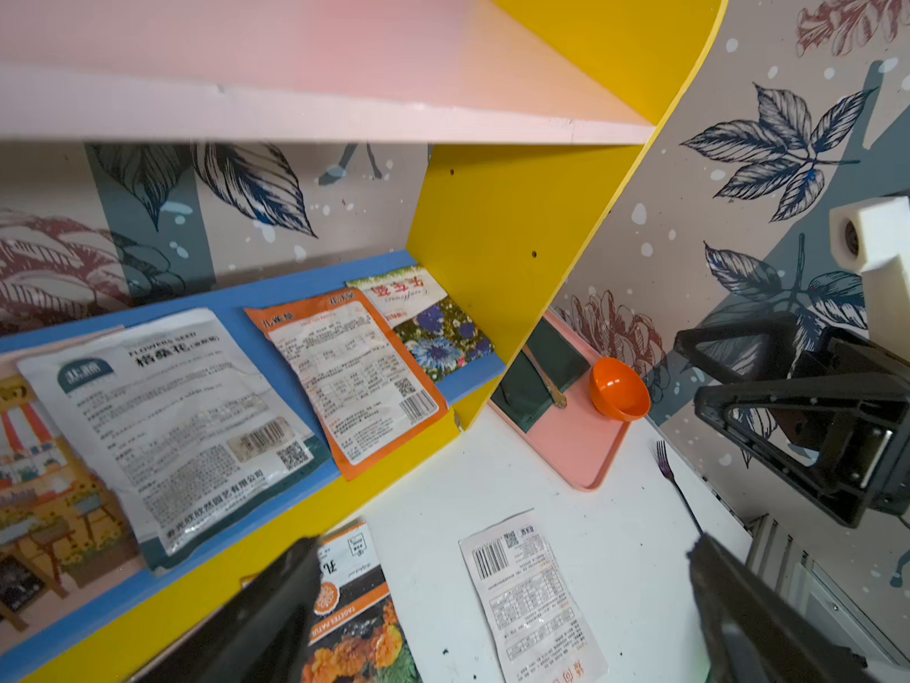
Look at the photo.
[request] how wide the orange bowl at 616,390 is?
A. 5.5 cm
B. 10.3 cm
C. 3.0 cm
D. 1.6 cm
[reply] B.
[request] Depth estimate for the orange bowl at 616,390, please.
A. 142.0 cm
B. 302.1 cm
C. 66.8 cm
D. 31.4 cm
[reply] C.
